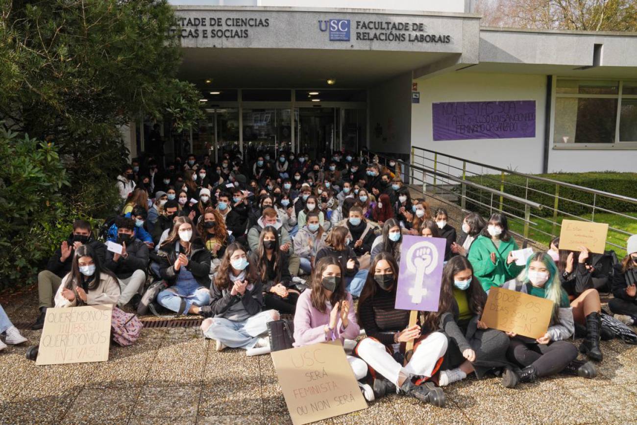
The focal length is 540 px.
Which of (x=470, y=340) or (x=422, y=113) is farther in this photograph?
(x=422, y=113)

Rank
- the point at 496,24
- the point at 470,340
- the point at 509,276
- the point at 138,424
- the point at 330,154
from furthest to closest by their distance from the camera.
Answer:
1. the point at 496,24
2. the point at 330,154
3. the point at 509,276
4. the point at 470,340
5. the point at 138,424

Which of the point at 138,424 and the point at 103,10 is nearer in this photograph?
the point at 138,424

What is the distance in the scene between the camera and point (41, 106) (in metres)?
7.68

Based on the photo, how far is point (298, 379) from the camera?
4.25 meters

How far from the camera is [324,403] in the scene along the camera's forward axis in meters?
4.21

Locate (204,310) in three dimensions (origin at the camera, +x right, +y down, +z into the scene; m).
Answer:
(-1.33, 1.14, 6.26)

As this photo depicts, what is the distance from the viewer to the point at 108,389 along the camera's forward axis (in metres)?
4.56

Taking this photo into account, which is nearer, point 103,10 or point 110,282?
point 110,282

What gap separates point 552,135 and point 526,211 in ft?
33.0

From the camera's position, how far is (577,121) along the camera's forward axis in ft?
59.1

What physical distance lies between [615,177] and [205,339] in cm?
1362

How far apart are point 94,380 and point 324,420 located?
211 cm

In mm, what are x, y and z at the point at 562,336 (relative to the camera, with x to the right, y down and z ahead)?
(2367, 1201, 5199)

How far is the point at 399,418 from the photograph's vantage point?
164 inches

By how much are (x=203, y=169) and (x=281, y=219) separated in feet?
12.7

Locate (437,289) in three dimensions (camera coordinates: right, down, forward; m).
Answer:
(1.03, 0.67, 4.62)

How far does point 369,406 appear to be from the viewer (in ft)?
14.3

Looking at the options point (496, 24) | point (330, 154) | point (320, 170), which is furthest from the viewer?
point (496, 24)

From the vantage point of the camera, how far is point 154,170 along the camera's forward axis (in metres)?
12.8

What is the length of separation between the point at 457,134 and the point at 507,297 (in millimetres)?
12676

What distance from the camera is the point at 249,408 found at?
14.1 ft

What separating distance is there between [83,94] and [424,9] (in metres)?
10.3
